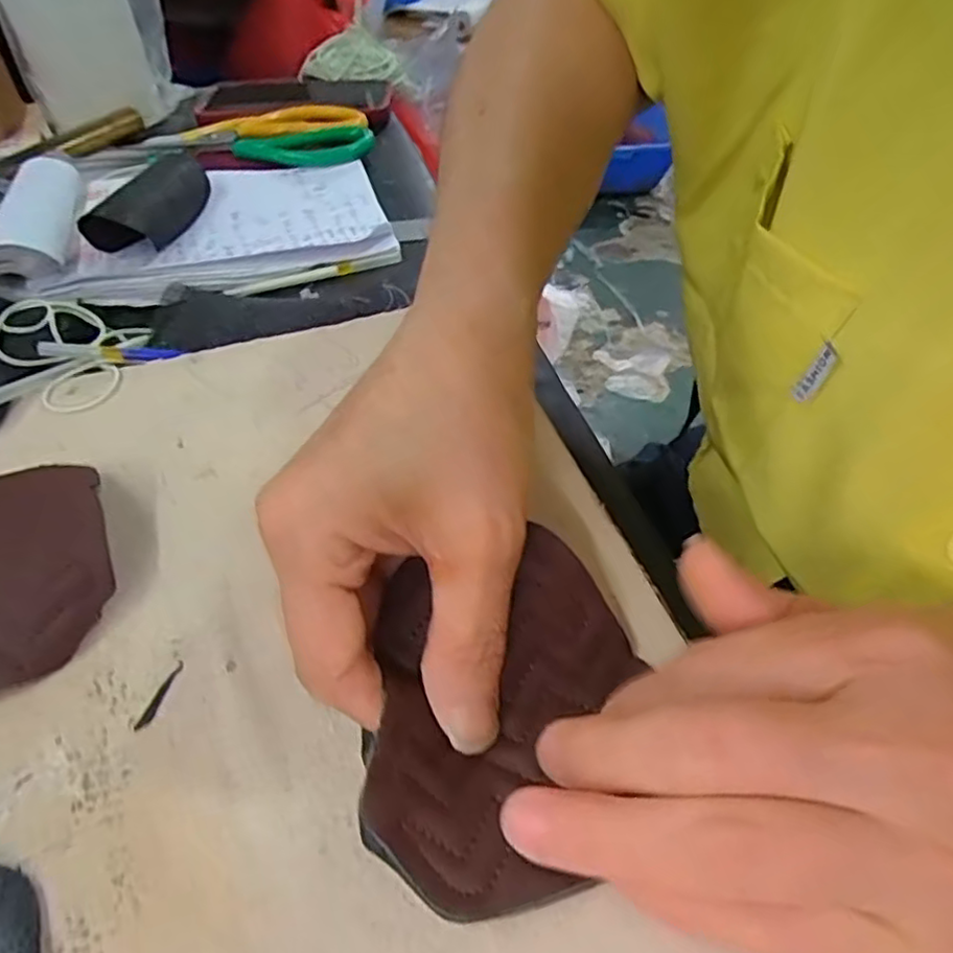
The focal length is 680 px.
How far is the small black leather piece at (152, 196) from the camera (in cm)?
41.9
